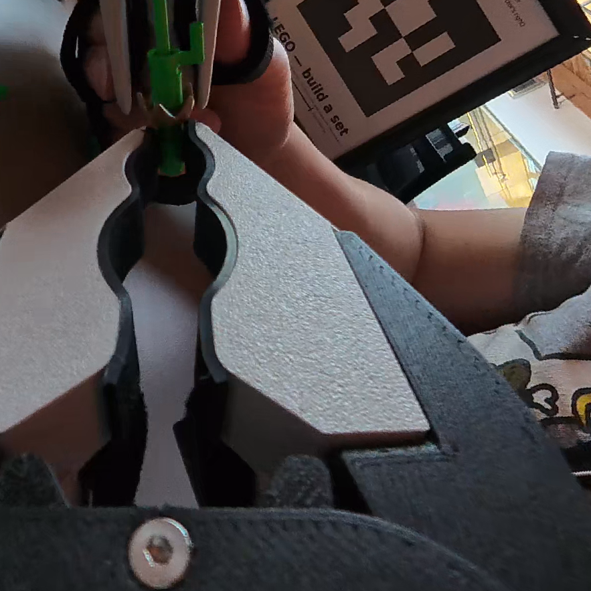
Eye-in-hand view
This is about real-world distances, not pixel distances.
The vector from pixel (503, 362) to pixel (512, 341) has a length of 2.0 cm.
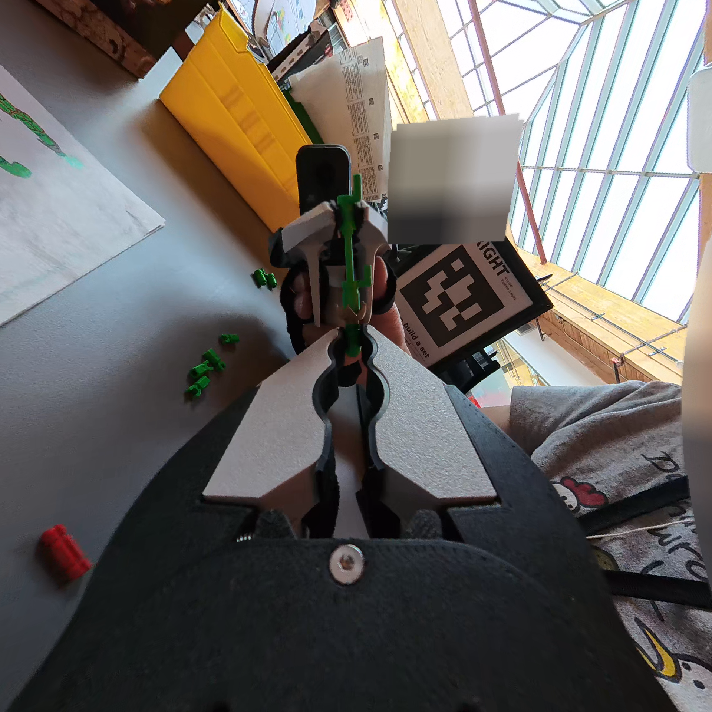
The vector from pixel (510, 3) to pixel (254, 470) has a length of 773.9 cm.
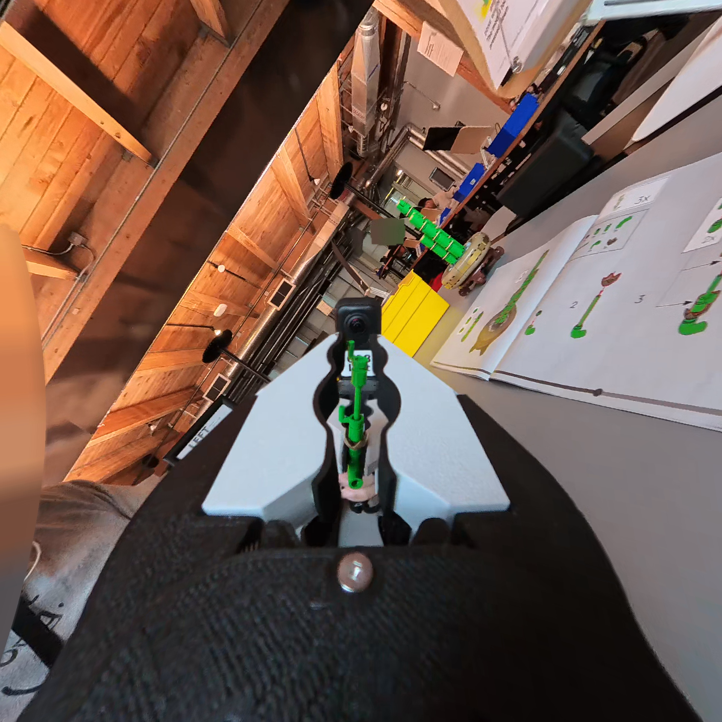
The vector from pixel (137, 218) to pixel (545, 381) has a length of 368.1 cm.
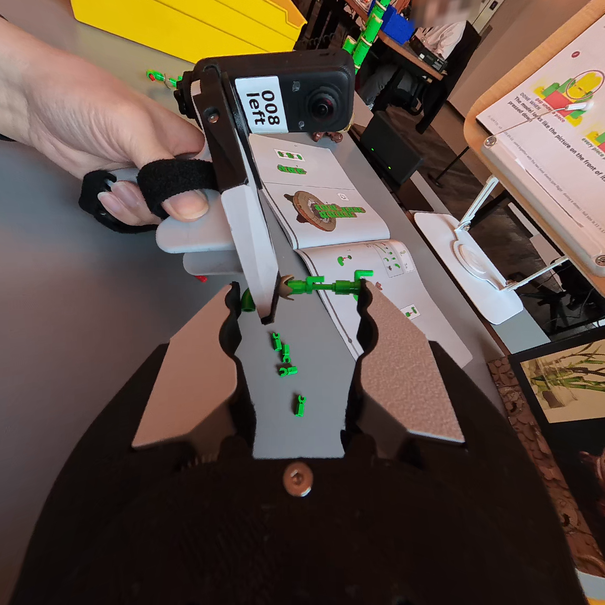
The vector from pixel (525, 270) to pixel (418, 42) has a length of 238.1 cm.
